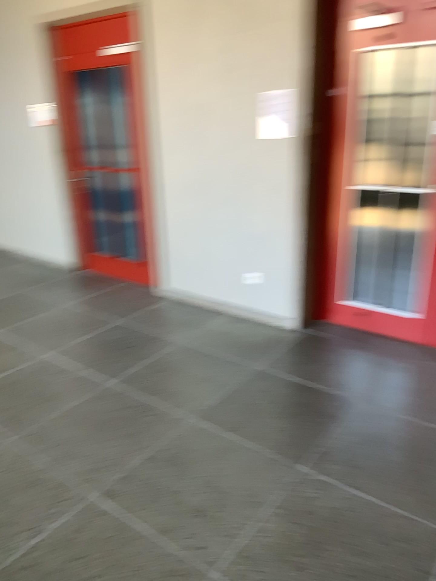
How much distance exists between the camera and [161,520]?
78.7 inches

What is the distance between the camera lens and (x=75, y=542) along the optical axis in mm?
1907

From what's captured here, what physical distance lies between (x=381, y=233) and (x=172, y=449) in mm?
2091

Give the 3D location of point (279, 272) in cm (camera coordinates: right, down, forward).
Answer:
(49, -9, 378)

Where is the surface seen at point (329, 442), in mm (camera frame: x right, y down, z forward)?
(566, 799, 2436)

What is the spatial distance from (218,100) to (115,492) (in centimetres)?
274

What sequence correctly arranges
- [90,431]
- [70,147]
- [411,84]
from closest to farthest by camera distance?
1. [90,431]
2. [411,84]
3. [70,147]

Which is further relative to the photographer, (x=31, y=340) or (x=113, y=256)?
(x=113, y=256)

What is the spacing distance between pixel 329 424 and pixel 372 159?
1824mm

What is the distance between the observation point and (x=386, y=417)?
261 centimetres

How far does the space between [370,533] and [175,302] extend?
2679 mm

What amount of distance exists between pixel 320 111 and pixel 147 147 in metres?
1.45

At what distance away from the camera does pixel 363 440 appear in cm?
244

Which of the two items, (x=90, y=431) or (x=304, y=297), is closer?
(x=90, y=431)

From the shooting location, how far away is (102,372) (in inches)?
125

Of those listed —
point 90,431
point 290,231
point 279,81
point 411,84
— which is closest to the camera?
point 90,431

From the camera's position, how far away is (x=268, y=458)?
234 centimetres

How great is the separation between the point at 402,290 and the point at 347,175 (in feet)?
2.97

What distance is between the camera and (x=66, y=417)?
8.89 ft

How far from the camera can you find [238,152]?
144 inches

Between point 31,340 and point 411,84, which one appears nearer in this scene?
point 411,84

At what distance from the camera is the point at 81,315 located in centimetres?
408

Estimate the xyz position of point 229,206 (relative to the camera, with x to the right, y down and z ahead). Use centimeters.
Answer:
(10, -61, 382)
